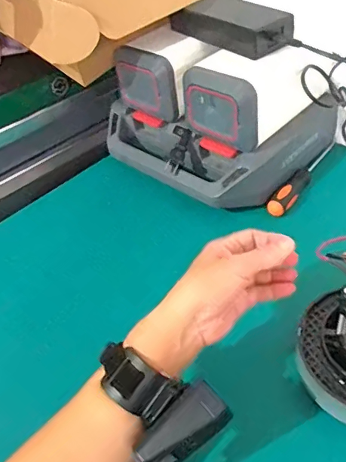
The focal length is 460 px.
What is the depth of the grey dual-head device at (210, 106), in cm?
64.9
